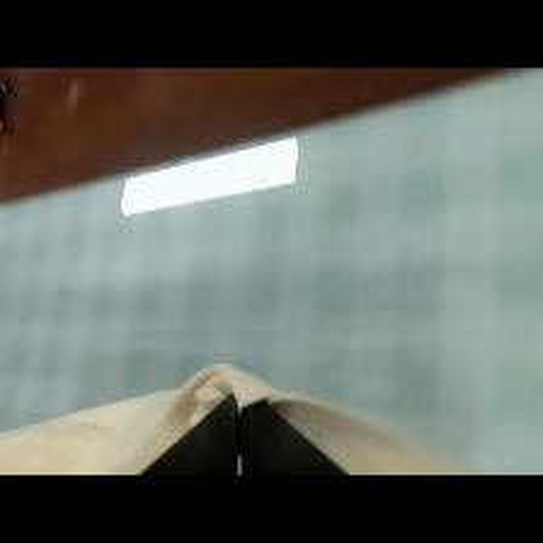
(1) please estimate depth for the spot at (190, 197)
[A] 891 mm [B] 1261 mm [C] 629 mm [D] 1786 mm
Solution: [C] 629 mm
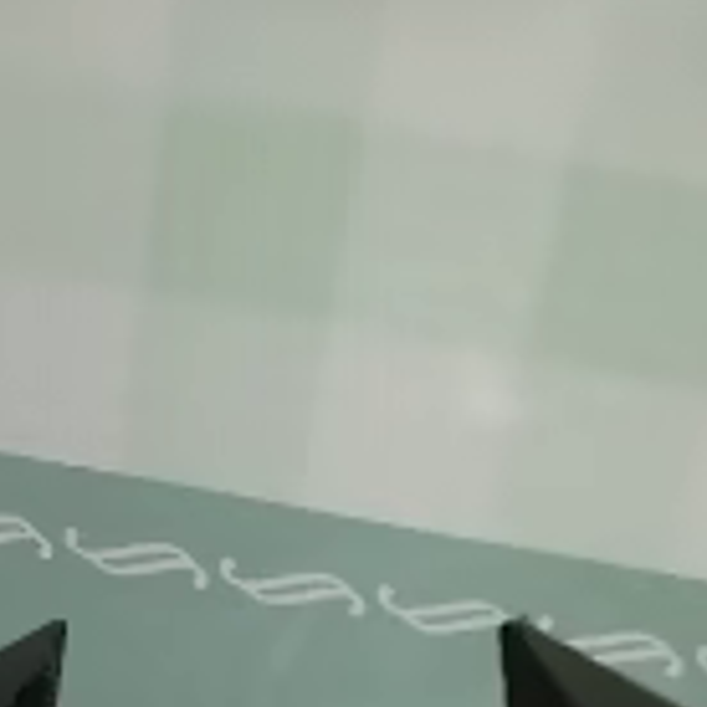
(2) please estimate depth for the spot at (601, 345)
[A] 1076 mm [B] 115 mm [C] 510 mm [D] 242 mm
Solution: [D] 242 mm
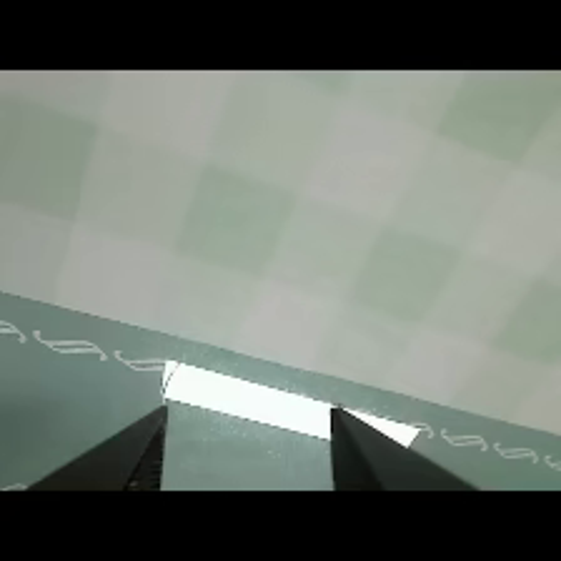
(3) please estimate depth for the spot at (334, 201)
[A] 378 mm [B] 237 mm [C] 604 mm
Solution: [B] 237 mm
